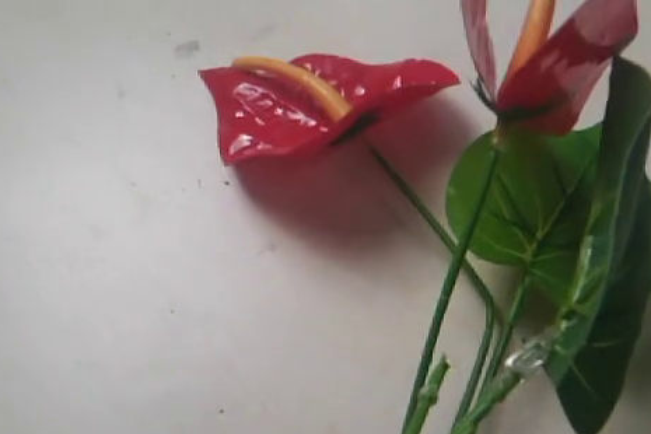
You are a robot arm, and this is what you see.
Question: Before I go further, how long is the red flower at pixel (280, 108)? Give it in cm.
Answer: ~8.6 cm

